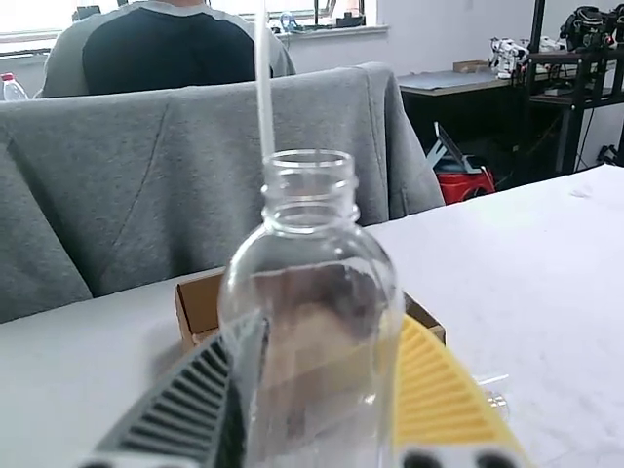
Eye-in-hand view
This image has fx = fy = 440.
### Along the viewing direction, how far away is the cardboard box @ (194, 303)?
38.9 cm.

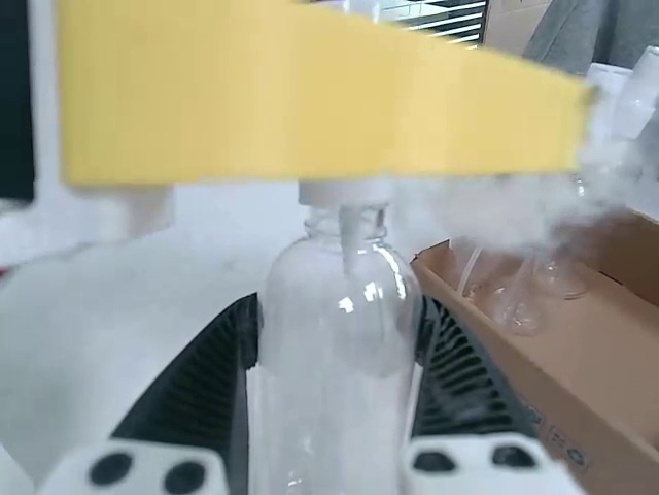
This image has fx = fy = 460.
### Along the viewing direction, how far away is the spot at pixel (485, 418)?
8.7 cm.

